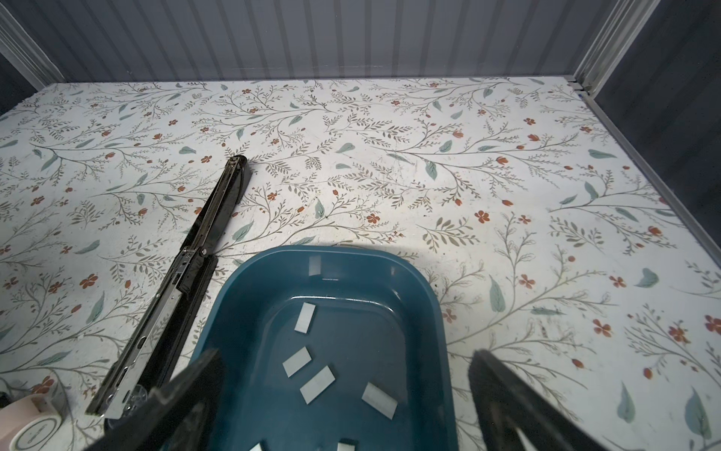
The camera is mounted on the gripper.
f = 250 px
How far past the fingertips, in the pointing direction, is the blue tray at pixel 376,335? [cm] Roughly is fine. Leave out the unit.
10
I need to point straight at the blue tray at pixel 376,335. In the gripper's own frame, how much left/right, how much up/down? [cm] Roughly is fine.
right by 3, down by 10
